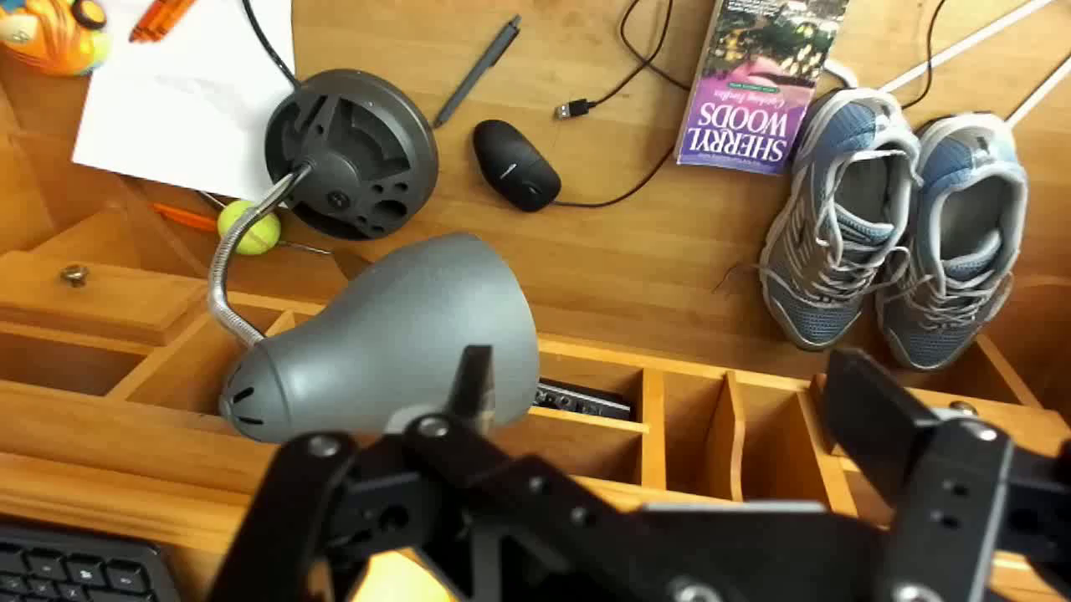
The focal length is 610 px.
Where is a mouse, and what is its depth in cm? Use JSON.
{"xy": [516, 164], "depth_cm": 61.7}
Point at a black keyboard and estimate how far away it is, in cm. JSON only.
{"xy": [79, 568], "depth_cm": 34.0}
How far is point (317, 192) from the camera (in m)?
0.595
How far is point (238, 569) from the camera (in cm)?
8.0
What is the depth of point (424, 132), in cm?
60.0
